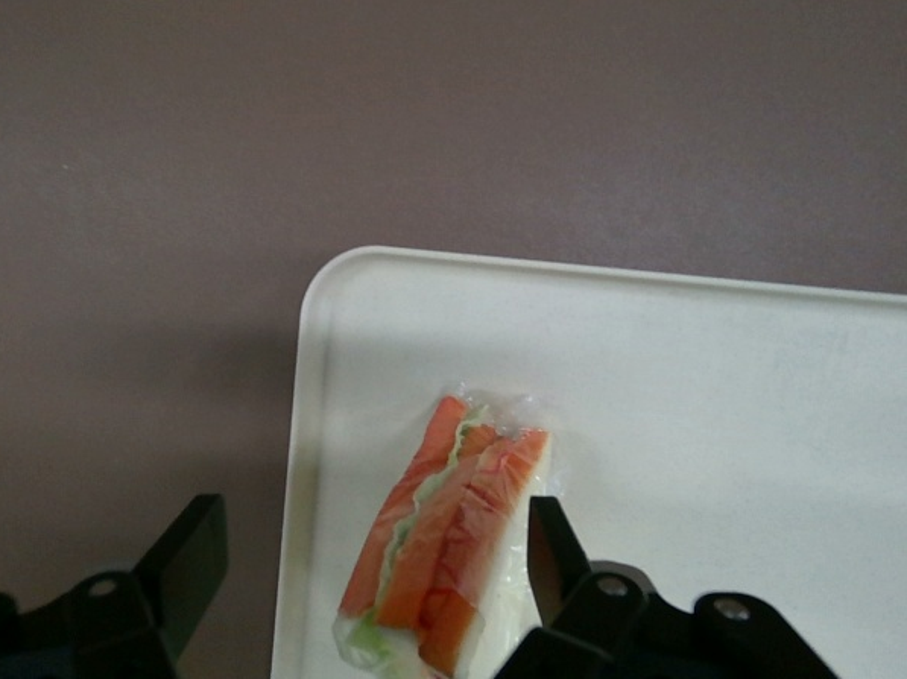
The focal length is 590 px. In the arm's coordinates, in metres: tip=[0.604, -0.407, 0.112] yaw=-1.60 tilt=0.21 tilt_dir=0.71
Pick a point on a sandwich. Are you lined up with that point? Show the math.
Sandwich: at (448, 543)
Going straight down, the gripper lands at: (423, 444)
Gap right in the image ≈ 0.016 m
Gap up in the image ≈ -0.021 m
Image right, in the arm's axes = (cos(yaw), sin(yaw)) = (cos(-1.60), sin(-1.60)) = (-0.029, -1.000)
Image up, in the arm's axes = (-sin(yaw), cos(yaw)) = (1.000, -0.029)
Move = gap right × image right + gap up × image up = 0.016 × (-0.029, -1.000) + (-0.021) × (1.000, -0.029) = (-0.021, -0.015) m
New position = tip + move = (0.604, -0.407) + (-0.021, -0.015) = (0.583, -0.422) m
Length of the move = √((-0.021)² + (-0.015)²) = 0.026 m
Lined up (within 0.02 m)? 0.026 ≥ 0.02, so no
